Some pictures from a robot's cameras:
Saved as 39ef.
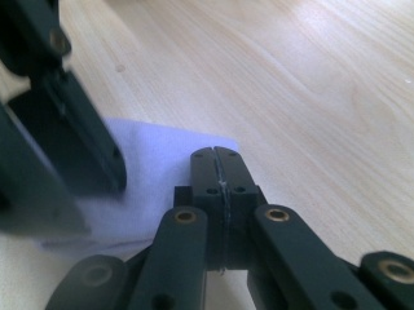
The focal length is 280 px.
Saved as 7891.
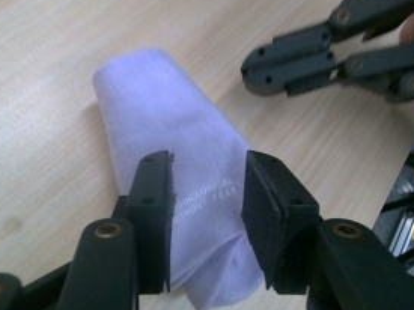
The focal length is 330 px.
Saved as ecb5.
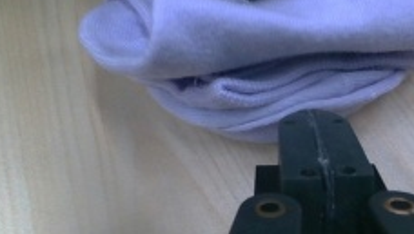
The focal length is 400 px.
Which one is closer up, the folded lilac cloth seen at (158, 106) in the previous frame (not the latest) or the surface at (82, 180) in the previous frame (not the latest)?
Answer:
the folded lilac cloth seen at (158, 106) in the previous frame (not the latest)
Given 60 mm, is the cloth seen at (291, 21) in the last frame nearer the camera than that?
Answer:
no
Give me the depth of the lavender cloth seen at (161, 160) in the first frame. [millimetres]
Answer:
approximately 103 mm
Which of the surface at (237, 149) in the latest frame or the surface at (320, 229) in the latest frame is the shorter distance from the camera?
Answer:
the surface at (320, 229) in the latest frame
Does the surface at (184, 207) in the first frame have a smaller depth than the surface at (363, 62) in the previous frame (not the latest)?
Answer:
yes
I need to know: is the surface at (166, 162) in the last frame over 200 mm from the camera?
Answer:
no
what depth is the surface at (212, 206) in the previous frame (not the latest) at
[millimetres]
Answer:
approximately 103 mm
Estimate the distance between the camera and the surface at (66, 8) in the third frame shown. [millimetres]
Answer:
approximately 161 mm
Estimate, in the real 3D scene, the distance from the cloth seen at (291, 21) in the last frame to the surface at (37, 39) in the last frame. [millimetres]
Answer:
approximately 99 mm
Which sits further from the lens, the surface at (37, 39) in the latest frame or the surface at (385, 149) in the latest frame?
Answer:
the surface at (37, 39) in the latest frame
